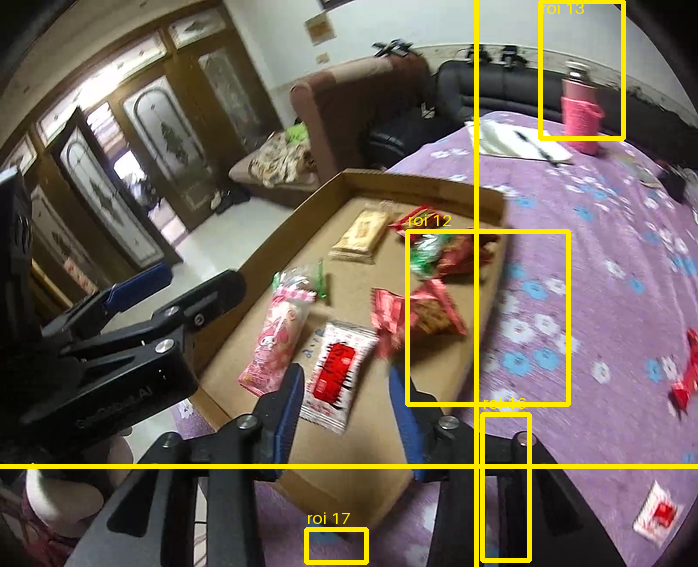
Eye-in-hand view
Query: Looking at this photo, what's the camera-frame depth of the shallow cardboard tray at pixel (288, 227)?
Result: About 0.275 m
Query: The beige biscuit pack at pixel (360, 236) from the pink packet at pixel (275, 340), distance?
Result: About 0.133 m
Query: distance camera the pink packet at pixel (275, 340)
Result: About 0.195 m
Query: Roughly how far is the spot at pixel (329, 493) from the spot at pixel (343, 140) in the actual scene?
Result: About 1.396 m
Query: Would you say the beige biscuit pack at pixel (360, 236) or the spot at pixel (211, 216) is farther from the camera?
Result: The spot at pixel (211, 216)
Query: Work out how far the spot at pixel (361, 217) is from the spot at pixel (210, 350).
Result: About 0.208 m
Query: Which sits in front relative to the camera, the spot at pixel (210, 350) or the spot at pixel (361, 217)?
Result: The spot at pixel (210, 350)
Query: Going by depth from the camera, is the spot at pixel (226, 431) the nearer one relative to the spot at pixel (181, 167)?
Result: Yes
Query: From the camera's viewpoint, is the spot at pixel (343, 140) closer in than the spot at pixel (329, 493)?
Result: No
